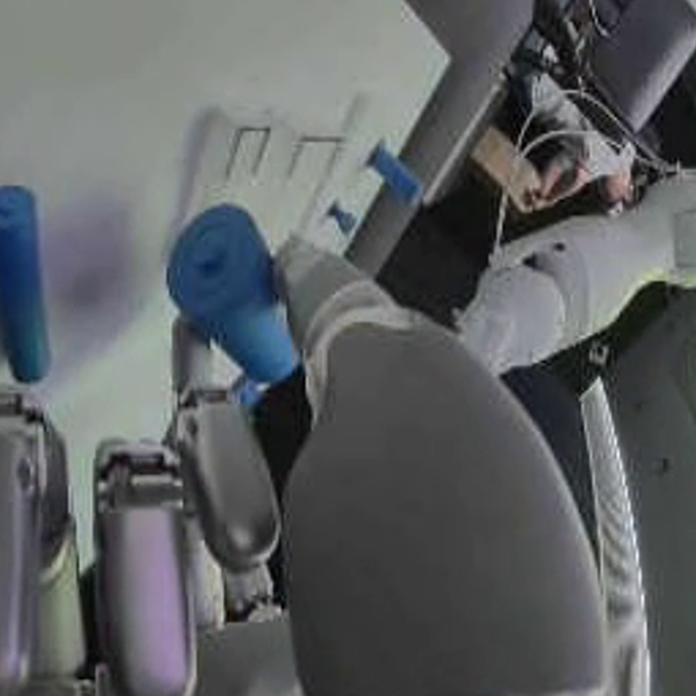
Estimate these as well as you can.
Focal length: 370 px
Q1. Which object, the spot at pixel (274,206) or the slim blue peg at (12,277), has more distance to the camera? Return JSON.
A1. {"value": "spot at pixel (274,206)"}

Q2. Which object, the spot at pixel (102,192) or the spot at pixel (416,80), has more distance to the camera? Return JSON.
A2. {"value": "spot at pixel (416,80)"}

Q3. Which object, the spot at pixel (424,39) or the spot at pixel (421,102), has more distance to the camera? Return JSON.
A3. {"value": "spot at pixel (421,102)"}

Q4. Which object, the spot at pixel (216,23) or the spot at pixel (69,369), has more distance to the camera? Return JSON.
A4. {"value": "spot at pixel (69,369)"}

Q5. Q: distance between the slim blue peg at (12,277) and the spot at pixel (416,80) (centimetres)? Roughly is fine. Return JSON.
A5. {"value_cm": 29}

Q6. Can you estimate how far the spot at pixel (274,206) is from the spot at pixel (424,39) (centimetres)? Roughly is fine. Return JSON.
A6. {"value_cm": 17}

